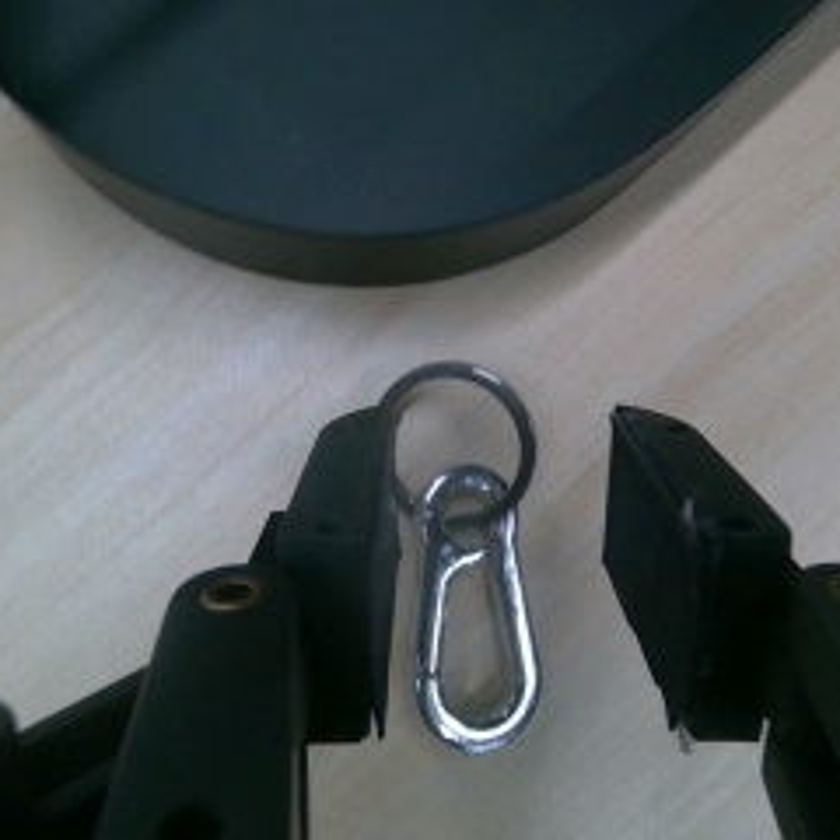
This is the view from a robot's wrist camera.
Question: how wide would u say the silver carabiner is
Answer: around 19 mm

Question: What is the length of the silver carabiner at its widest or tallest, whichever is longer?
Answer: around 50 mm

